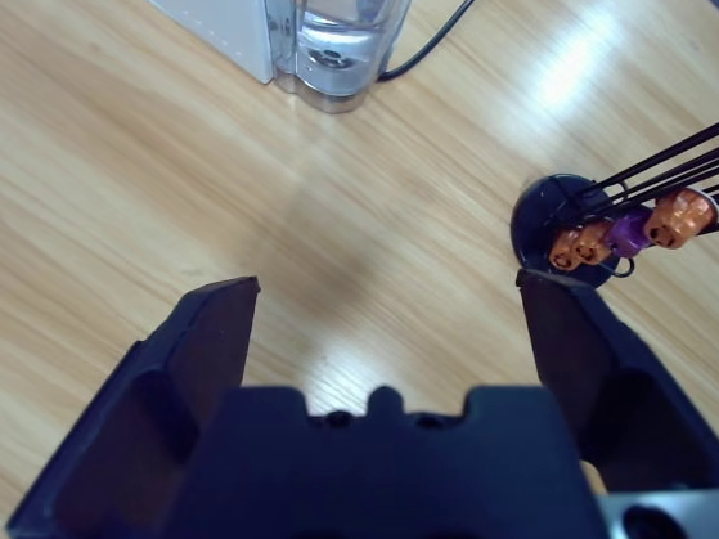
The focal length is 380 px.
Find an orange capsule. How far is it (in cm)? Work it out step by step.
Location: (683, 214)
Opposite edges: (663, 198), (693, 236)
Apparent size = √((693 - 663)² + (236 - 198)²) = 48 px
Actual size ≈ 2.7 cm
Depth = focal length · actual size / apparent size = 380 · 2.7 / 48 = 21.4 cm
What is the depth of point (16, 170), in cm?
26.4
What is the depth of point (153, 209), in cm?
28.2
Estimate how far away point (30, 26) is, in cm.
27.3
